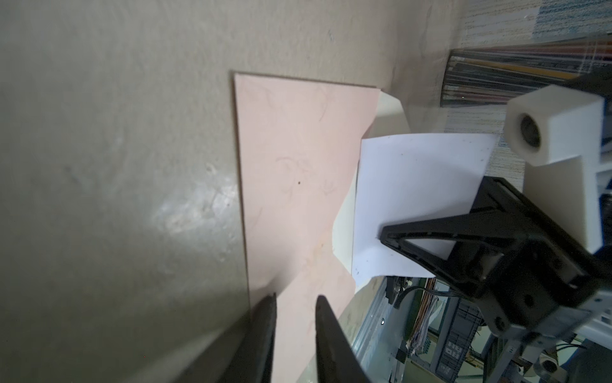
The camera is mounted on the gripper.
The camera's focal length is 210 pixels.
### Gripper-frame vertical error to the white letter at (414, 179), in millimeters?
Up: 25 millimetres

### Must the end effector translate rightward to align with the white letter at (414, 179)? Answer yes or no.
Yes

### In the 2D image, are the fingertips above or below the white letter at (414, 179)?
Below

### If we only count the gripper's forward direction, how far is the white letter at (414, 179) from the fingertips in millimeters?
About 70 millimetres

